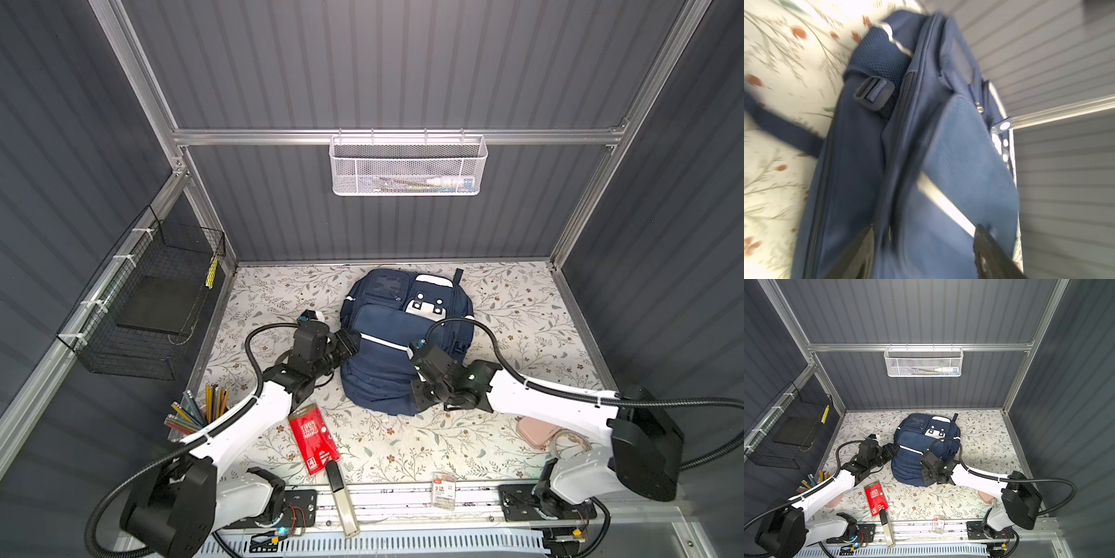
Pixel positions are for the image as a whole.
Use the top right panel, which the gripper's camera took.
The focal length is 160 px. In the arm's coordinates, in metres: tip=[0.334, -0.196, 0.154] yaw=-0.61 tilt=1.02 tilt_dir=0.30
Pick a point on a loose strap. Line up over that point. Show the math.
Loose strap: at (768, 117)
Where the gripper would land: (881, 224)
Gap right in the picture: about -0.075 m
Gap up in the picture: about 0.089 m
Picture right, in the arm's axes = (cos(yaw), sin(yaw)) = (cos(-0.61), sin(-0.61)) = (0.820, -0.573)
Picture up, in the arm's axes = (-sin(yaw), cos(yaw)) = (0.573, 0.820)
Move = gap right * picture right + gap up * picture up = -0.075 * (0.820, -0.573) + 0.089 * (0.573, 0.820) = (-0.011, 0.116) m
New position = tip + move = (0.334, -0.196) + (-0.011, 0.116) = (0.323, -0.080) m
Length of the move = sqrt((-0.011)^2 + 0.116^2) = 0.117 m
Lined up before moving (within 0.02 m)? 0.117 >= 0.02, so no
